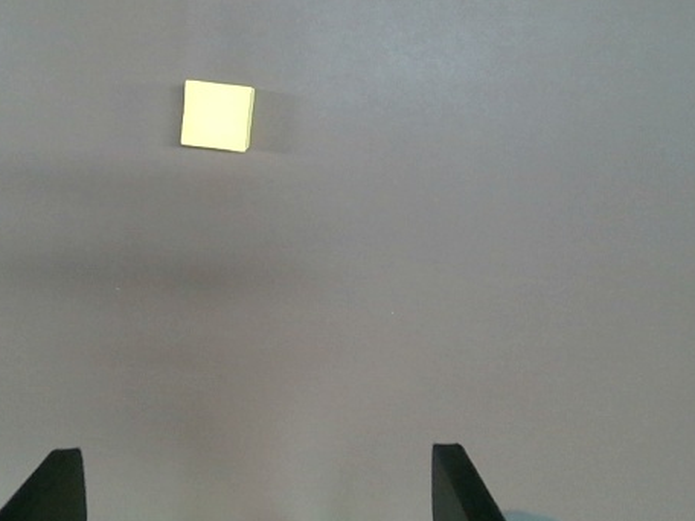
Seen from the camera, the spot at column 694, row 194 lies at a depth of 65.8 centimeters.
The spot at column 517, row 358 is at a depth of 69.6 centimeters.
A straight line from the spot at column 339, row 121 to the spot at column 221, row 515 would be 49.6 centimeters long.
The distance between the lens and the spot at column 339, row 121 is 60.7 centimeters.
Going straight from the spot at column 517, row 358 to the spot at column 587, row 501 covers 21.7 centimeters.
